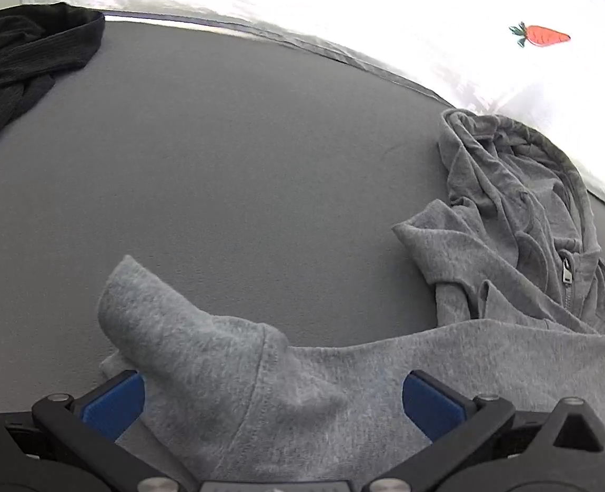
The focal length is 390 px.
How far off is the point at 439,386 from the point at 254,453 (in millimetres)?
83

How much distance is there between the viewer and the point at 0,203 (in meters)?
0.210

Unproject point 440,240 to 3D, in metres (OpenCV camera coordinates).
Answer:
(0.087, -0.004, 0.236)

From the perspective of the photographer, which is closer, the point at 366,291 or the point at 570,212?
the point at 366,291

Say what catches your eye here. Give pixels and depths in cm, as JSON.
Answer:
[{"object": "sleeve cuff", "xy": [148, 314], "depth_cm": 15.9}]

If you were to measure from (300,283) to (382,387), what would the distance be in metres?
0.079

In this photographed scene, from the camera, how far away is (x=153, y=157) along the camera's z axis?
10.65 inches

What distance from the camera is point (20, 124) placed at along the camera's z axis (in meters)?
0.261

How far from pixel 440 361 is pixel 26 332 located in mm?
225

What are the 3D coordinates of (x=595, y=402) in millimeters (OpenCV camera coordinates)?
(226, 110, 220)

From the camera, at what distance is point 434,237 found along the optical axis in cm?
23.9

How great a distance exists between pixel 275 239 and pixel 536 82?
398 millimetres

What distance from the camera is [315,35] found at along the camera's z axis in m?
0.449

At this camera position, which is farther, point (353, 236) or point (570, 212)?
point (570, 212)

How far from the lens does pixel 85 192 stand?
235 millimetres

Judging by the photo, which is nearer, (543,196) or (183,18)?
(543,196)

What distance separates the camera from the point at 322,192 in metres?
0.291

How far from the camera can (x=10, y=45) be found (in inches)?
11.67
